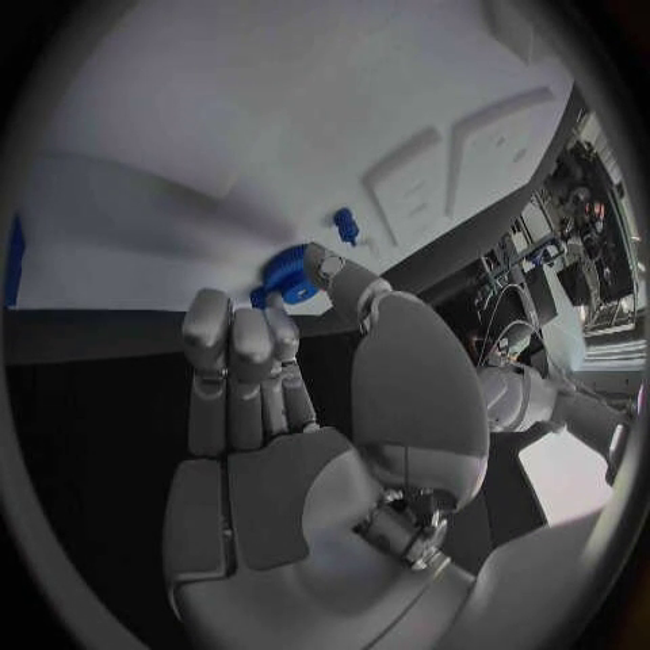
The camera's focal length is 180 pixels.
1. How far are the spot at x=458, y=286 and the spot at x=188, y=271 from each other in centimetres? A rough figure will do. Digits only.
151
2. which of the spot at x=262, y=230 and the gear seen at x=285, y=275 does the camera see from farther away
gear seen at x=285, y=275
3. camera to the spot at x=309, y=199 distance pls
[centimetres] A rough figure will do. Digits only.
10
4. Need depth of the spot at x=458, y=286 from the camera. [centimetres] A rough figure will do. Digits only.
110
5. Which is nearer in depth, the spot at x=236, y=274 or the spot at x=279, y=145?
spot at x=279, y=145
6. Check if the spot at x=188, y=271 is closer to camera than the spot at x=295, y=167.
no
